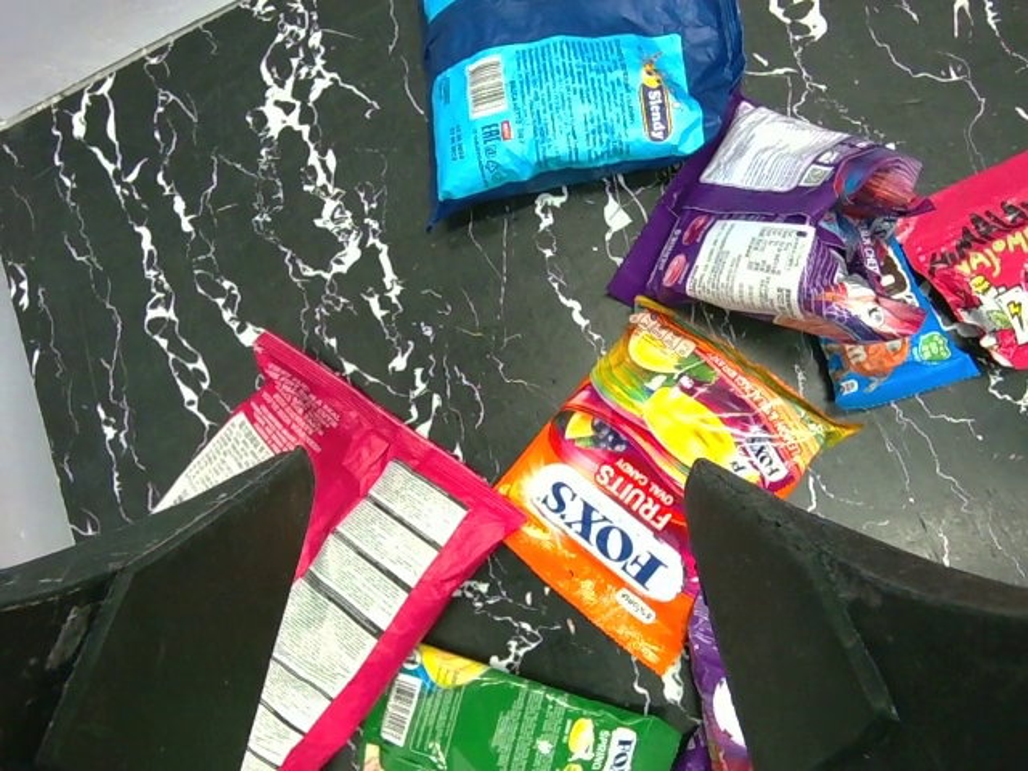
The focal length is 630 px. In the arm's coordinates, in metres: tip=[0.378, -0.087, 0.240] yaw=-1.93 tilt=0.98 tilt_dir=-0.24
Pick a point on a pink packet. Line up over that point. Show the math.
Pink packet: at (405, 521)
Where the gripper would land: (564, 459)
Error right in the image ~ -0.091 m
Error up in the image ~ -0.036 m
Image right, in the arm's axes = (cos(yaw), sin(yaw)) = (cos(-1.93), sin(-1.93)) = (-0.352, -0.936)
Image up, in the arm's axes = (-sin(yaw), cos(yaw)) = (0.936, -0.352)
Move = error right * image right + error up * image up = -0.091 * (-0.352, -0.936) + (-0.036) * (0.936, -0.352) = (-0.002, 0.098) m
Goal = tip + move = (0.378, -0.087) + (-0.002, 0.098) = (0.376, 0.011) m
Length of the move = sqrt((-0.002)**2 + 0.098**2) = 0.098 m
Already lined up (within 0.02 m)? 0.098 >= 0.02, so no
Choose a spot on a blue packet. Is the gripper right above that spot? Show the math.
Blue packet: at (551, 95)
Where the gripper would land: (564, 459)
Error right in the image ~ -0.003 m
Error up in the image ~ 0.195 m
Image right, in the arm's axes = (cos(yaw), sin(yaw)) = (cos(-1.93), sin(-1.93)) = (-0.352, -0.936)
Image up, in the arm's axes = (-sin(yaw), cos(yaw)) = (0.936, -0.352)
Move = error right * image right + error up * image up = -0.003 * (-0.352, -0.936) + 0.195 * (0.936, -0.352) = (0.184, -0.066) m
Goal = tip + move = (0.378, -0.087) + (0.184, -0.066) = (0.562, -0.153) m
Length of the move = sqrt(0.184**2 + (-0.066)**2) = 0.195 m
Lined up (within 0.02 m)? 0.195 >= 0.02, so no
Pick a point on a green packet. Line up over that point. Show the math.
Green packet: at (452, 713)
Where the gripper would land: (564, 459)
Error right in the image ~ -0.064 m
Error up in the image ~ -0.144 m
Image right, in the arm's axes = (cos(yaw), sin(yaw)) = (cos(-1.93), sin(-1.93)) = (-0.352, -0.936)
Image up, in the arm's axes = (-sin(yaw), cos(yaw)) = (0.936, -0.352)
Move = error right * image right + error up * image up = -0.064 * (-0.352, -0.936) + (-0.144) * (0.936, -0.352) = (-0.112, 0.111) m
Goal = tip + move = (0.378, -0.087) + (-0.112, 0.111) = (0.266, 0.024) m
Length of the move = sqrt((-0.112)**2 + 0.111**2) = 0.158 m
Already lined up (within 0.02 m)? 0.158 >= 0.02, so no
